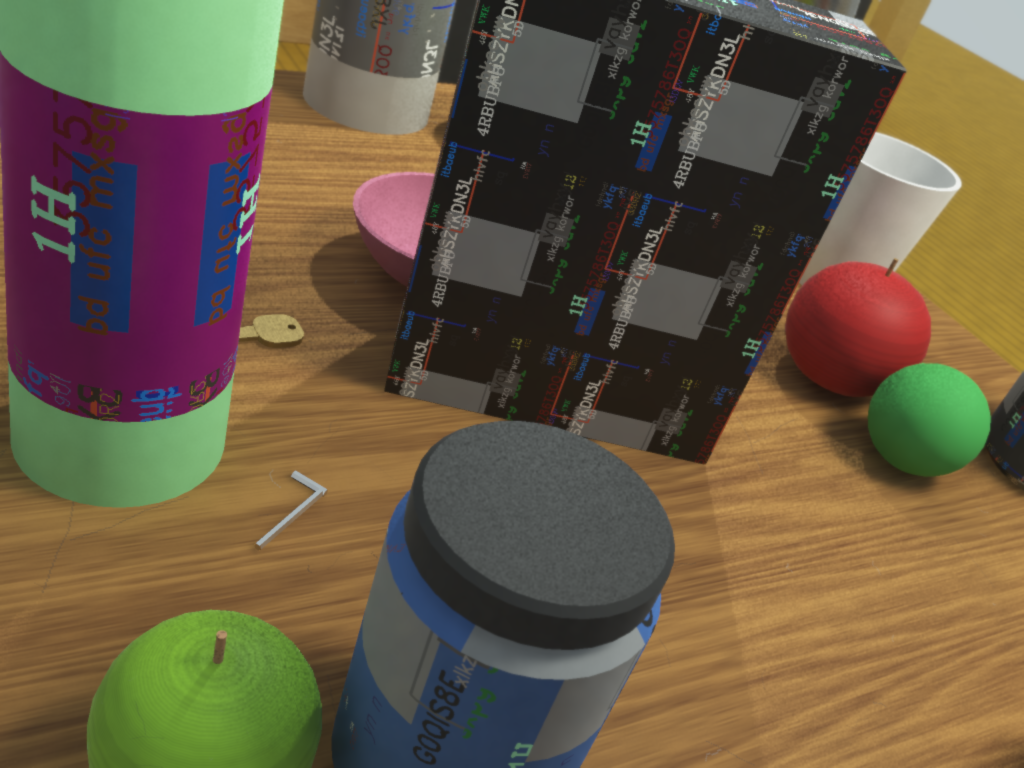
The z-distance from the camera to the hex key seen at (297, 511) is 37.0cm.
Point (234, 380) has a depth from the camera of 42.4cm.
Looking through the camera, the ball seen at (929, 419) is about 47.2cm away.
